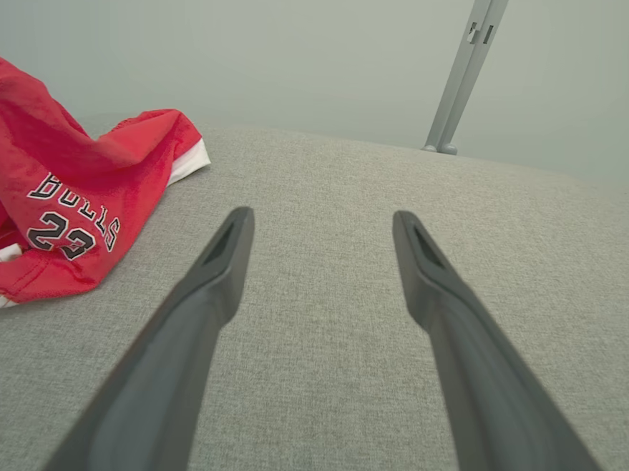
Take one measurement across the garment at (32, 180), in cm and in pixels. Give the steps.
Physical size ~ 12.9 cm
Endpoints: (32, 77), (32, 300)
Size in pixels = 300 - 77 = 223 px
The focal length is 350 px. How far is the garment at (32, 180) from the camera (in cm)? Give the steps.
Depth = focal length * physical size / size in pixels = 350 * 12.9 / 223 = 20.2 cm
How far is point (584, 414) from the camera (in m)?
0.195
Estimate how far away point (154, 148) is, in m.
0.295
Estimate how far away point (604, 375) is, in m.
0.215
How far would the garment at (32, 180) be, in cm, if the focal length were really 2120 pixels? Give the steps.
Depth = focal length * physical size / size in pixels = 2120 * 12.9 / 223 = 122.6 cm
